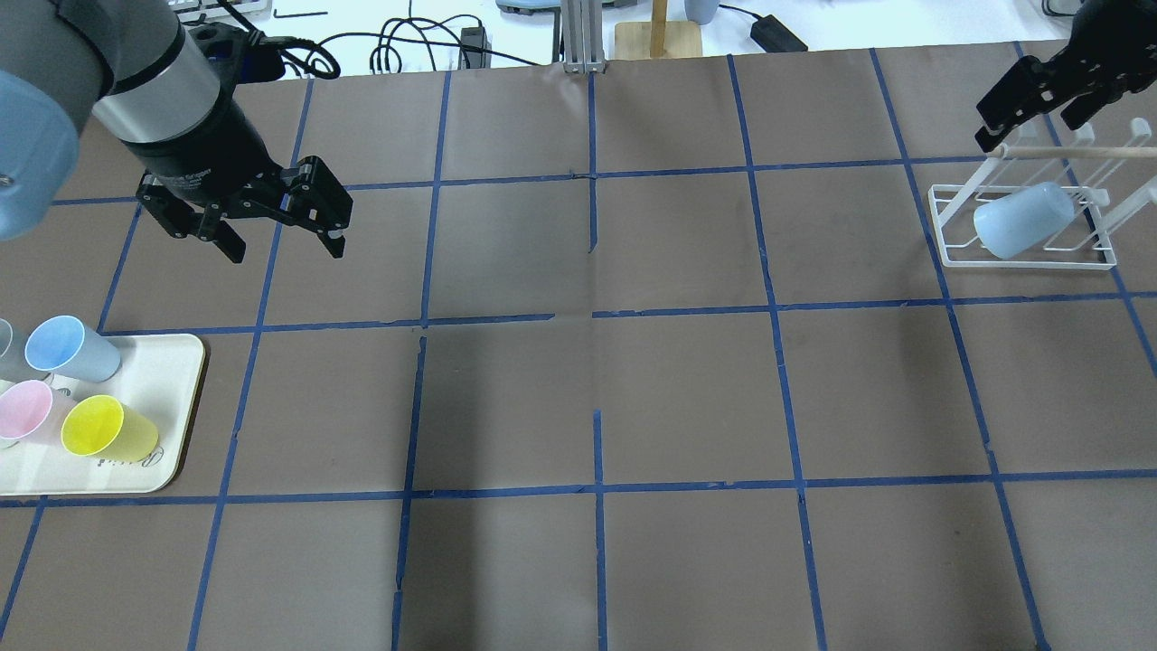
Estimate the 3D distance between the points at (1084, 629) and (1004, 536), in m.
0.115
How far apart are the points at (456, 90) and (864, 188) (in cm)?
67.6
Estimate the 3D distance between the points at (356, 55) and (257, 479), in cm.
83.6
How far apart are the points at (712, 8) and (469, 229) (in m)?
0.651
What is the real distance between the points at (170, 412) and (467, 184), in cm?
52.6
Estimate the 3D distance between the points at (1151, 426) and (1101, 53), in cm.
55.0
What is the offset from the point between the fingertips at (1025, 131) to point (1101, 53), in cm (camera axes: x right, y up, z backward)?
-3.0, 2.0, 12.3
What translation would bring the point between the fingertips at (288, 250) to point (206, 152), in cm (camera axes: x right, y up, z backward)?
1.5, 4.7, 14.9
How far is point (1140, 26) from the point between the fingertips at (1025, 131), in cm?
15.7
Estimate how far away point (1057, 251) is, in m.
0.883
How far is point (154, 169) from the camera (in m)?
0.419
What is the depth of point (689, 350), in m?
0.856
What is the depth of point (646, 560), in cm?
74.7
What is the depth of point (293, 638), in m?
0.737
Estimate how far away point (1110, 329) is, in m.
0.834
